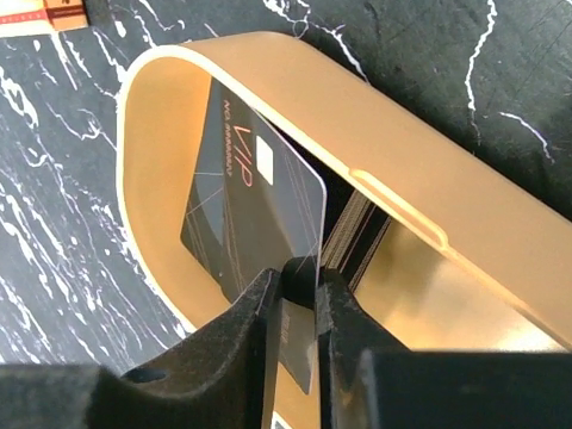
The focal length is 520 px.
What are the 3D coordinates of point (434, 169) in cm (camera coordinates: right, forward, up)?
(3.4, 11.5, 1.0)

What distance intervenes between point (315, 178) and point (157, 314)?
0.221 m

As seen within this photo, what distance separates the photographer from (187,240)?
0.653 ft

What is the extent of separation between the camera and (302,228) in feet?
0.454

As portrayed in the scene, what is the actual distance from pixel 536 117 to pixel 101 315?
0.349 m

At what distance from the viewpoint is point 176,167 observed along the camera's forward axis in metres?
0.183

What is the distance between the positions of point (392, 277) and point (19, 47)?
0.261 metres

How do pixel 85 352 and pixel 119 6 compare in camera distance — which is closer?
pixel 119 6

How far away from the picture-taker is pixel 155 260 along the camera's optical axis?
0.641 feet

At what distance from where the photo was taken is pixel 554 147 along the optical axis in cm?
11.8

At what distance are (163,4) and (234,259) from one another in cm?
10.2

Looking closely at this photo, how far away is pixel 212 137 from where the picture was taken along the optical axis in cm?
16.1

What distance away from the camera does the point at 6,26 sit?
0.843 feet

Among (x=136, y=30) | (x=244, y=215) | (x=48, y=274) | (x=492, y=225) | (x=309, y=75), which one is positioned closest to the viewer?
(x=492, y=225)

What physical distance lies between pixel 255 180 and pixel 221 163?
0.061 feet

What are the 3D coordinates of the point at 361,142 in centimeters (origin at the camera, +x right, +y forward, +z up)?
(1.7, 11.6, 1.6)

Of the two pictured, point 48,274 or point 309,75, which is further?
point 48,274

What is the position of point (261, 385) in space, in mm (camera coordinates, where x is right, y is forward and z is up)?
(-4, 98, -32)

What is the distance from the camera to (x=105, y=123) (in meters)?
0.269

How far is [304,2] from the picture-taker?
0.154 meters

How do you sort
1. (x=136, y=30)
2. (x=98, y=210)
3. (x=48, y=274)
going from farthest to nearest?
(x=48, y=274), (x=98, y=210), (x=136, y=30)

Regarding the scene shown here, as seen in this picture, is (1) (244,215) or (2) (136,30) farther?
(2) (136,30)

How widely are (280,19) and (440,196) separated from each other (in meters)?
0.086
